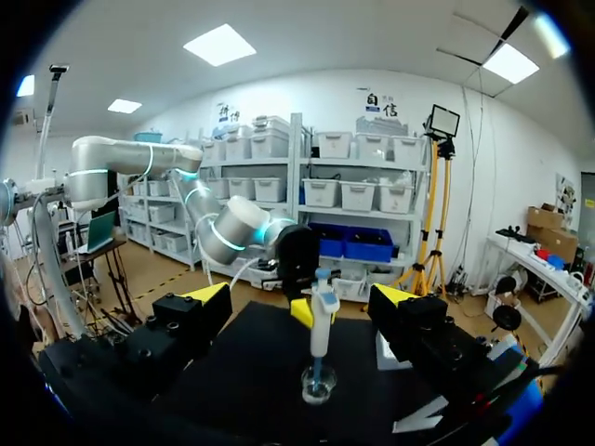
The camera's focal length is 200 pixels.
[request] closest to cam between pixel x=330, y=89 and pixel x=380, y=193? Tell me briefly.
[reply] It's pixel x=380, y=193.
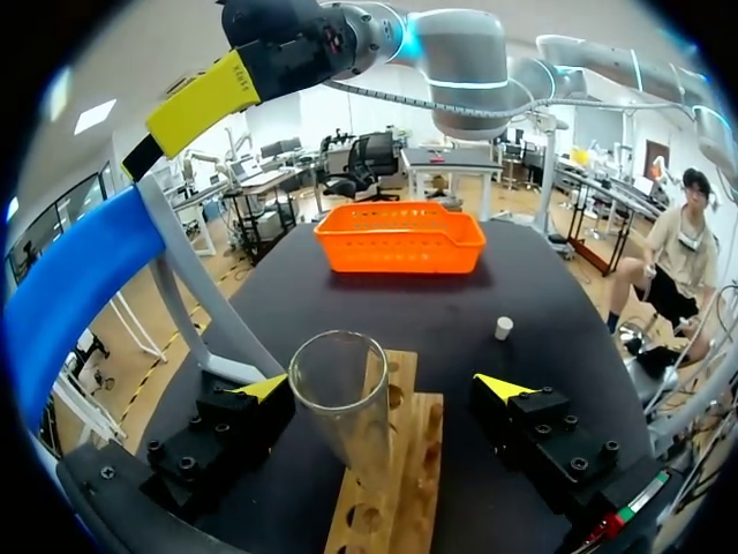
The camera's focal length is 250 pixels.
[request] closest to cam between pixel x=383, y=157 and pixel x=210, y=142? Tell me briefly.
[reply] It's pixel x=383, y=157.
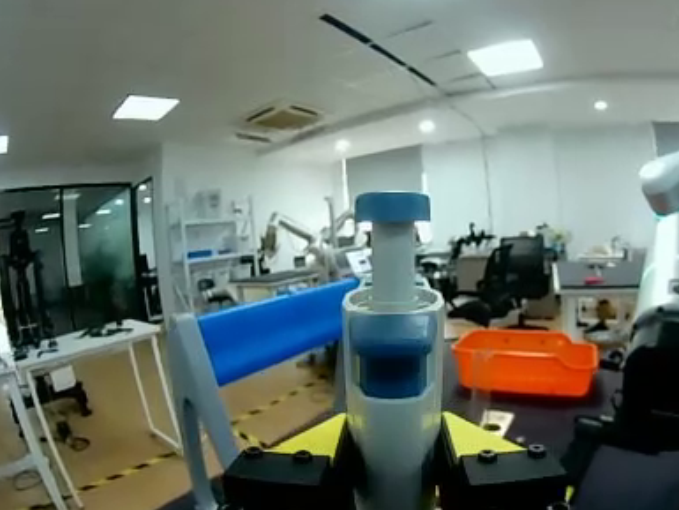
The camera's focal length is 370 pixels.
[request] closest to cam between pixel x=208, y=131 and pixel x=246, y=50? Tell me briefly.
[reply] It's pixel x=246, y=50.
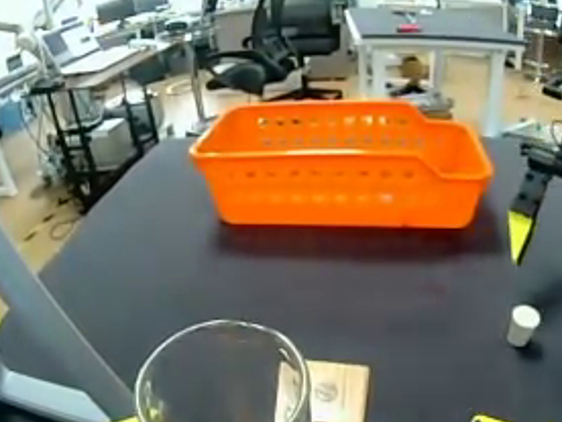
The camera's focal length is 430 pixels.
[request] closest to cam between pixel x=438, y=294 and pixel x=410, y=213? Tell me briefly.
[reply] It's pixel x=438, y=294.
